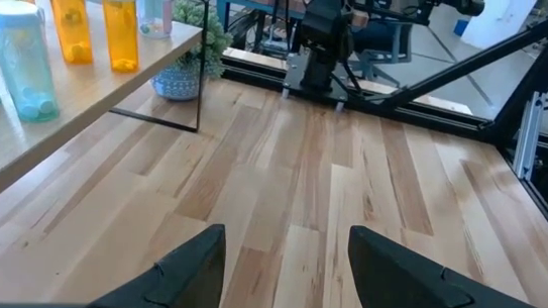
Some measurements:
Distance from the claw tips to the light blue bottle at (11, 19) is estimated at 7.2 in.
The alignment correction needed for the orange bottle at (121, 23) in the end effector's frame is 4.8 in left and 3.4 in up.
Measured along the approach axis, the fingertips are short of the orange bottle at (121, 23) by 7.1 in.
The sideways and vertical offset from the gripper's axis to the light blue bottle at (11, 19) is 5.5 in left and 3.1 in up.
